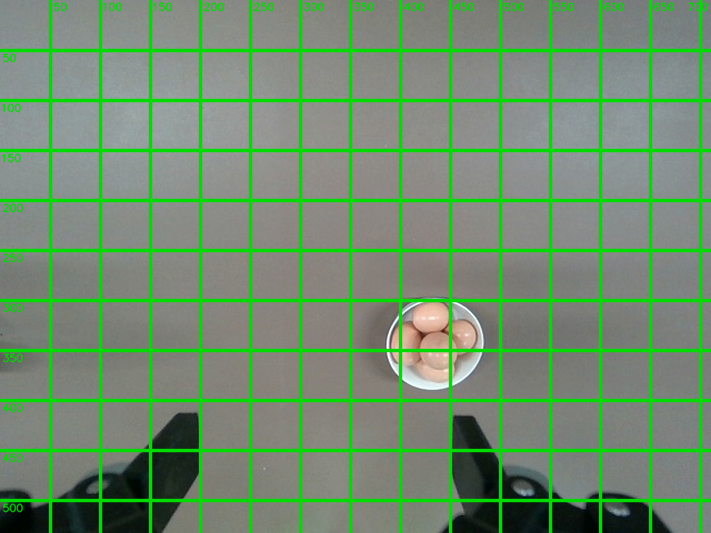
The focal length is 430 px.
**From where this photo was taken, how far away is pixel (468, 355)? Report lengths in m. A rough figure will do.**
0.53

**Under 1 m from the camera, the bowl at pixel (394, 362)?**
Yes

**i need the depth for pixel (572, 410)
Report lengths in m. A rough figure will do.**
0.59

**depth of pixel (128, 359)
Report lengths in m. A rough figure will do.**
0.56

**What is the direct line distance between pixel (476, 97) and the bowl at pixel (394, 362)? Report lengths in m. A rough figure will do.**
0.33

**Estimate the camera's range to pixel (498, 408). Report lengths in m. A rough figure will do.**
0.59

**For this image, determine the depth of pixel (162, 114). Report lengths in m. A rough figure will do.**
0.50

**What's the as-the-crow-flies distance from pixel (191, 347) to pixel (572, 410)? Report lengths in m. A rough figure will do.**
0.52

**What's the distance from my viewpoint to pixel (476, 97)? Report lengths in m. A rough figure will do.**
0.50

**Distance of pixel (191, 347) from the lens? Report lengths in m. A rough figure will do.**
0.56

